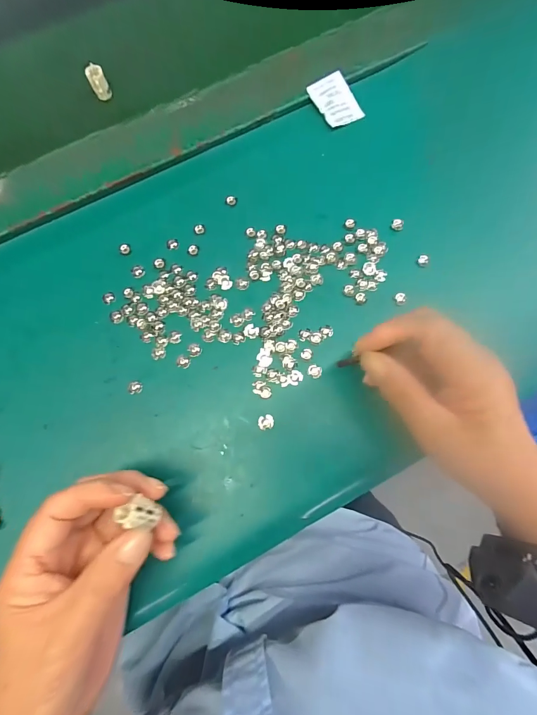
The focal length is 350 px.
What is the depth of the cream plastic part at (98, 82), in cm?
31.1
